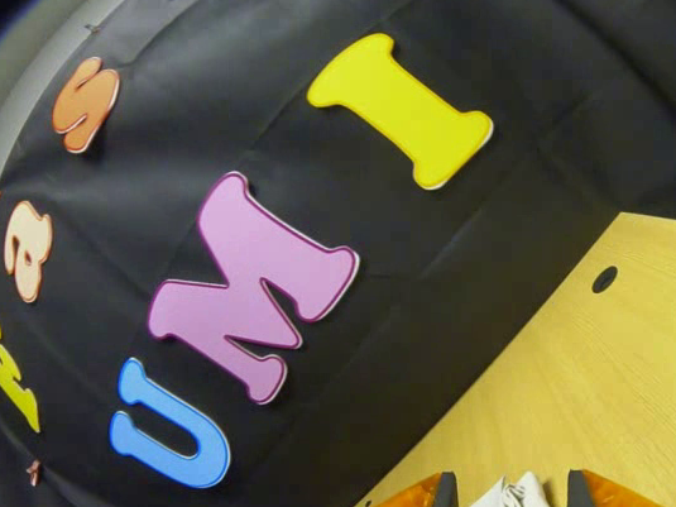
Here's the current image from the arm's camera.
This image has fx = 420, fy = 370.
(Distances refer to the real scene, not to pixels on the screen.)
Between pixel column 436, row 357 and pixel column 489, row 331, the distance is eleven centimetres.
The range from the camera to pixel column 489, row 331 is seventy centimetres.
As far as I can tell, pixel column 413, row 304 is seventy centimetres from the camera.
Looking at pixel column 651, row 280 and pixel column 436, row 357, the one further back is pixel column 436, row 357.
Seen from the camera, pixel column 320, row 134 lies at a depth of sixty-six centimetres.
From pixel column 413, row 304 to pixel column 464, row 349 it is fourteen centimetres.
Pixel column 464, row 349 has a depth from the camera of seventy-one centimetres.
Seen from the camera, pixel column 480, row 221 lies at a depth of sixty-seven centimetres.
